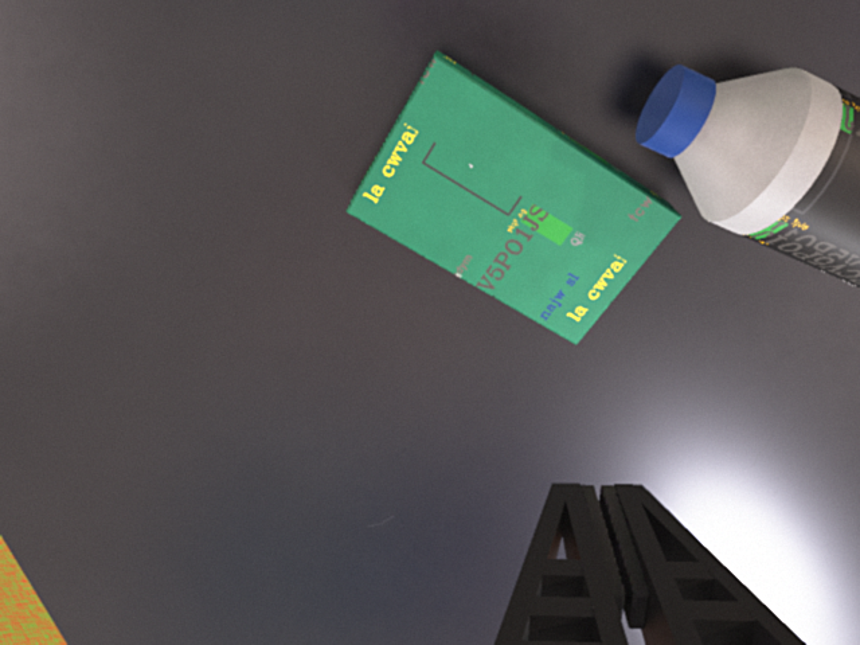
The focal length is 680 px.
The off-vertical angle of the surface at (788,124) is 47°.
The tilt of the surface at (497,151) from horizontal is 0°.
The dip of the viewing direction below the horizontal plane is 63°.
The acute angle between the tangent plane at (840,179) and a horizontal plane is 8°.
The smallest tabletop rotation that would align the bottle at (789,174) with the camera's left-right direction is 23°.
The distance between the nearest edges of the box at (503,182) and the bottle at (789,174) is 0.3 inches.
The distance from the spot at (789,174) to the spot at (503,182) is 4.0 inches.
